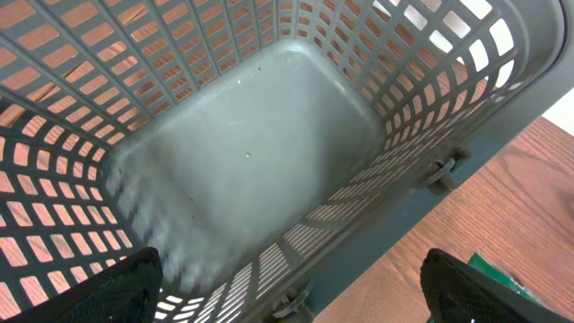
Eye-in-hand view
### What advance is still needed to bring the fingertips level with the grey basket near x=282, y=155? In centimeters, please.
29.5cm

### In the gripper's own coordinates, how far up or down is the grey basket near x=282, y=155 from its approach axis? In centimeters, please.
down 9.7cm

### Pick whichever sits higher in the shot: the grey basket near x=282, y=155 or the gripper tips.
the grey basket near x=282, y=155

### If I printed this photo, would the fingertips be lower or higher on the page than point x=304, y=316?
higher

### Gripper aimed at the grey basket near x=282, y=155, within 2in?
no

